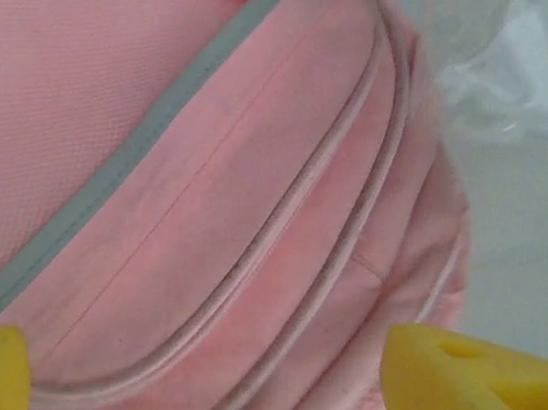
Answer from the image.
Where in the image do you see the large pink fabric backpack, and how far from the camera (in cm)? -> (97, 120), 20.2 centimeters
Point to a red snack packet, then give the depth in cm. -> Can't see any red snack packet.
